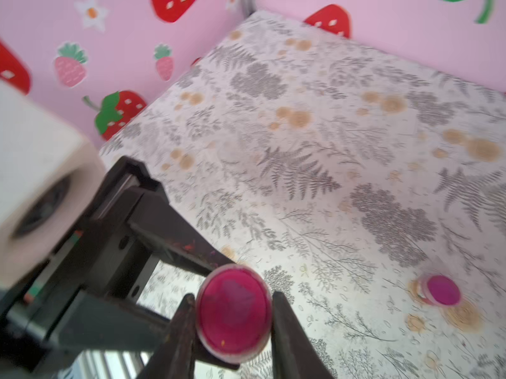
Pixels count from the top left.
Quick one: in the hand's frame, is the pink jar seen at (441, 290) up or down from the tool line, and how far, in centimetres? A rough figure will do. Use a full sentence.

For the arm to point straight at the pink jar seen at (441, 290), its up/down shift in the tool frame is 13 cm down.

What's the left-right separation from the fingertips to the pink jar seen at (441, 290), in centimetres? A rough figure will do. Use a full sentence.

The side-to-side move that centers the gripper on the pink jar seen at (441, 290) is 25 cm right.

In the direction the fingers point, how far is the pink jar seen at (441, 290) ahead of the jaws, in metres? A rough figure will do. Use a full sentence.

Measured along the approach axis, the fingertips are short of the pink jar seen at (441, 290) by 0.12 m.

